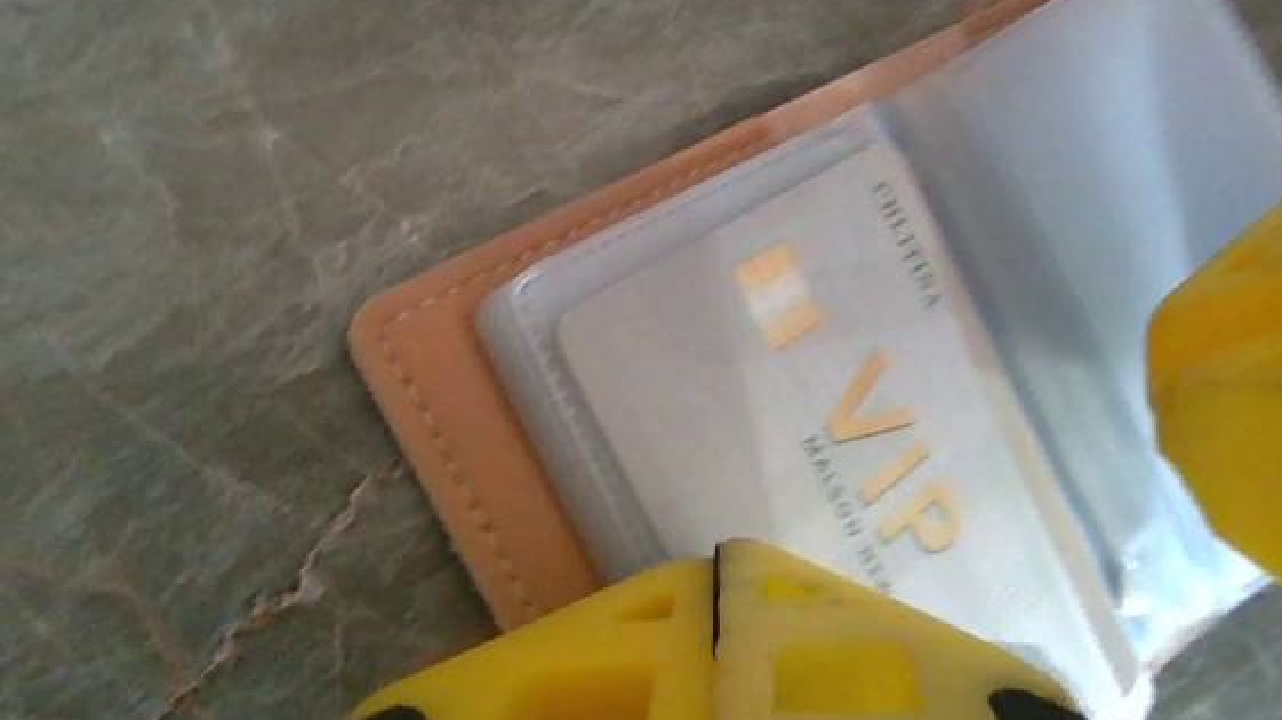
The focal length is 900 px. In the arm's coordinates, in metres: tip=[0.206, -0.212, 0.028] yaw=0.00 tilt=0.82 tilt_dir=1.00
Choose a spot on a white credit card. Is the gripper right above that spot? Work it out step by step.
White credit card: pixel (794, 385)
Spot straight below the gripper: (660, 575)
Gap right in the picture ≈ 0.010 m
Gap up in the picture ≈ 0.022 m
Picture right, in the arm's axes = (cos(yaw), sin(yaw)) = (cos(0.00), sin(0.00)) = (1.000, 0.000)
Picture up, in the arm's axes = (-sin(yaw), cos(yaw)) = (0.000, 1.000)
Move = gap right × picture right + gap up × picture up = 0.010 × (1.000, 0.000) + 0.022 × (0.000, 1.000) = (0.010, 0.022) m
Target = tip + move = (0.206, -0.212) + (0.010, 0.022) = (0.216, -0.190) m
Distance to move = √(0.010² + 0.022²) = 0.024 m
Lined up (within 0.02 m)? 0.024 ≥ 0.02, so no
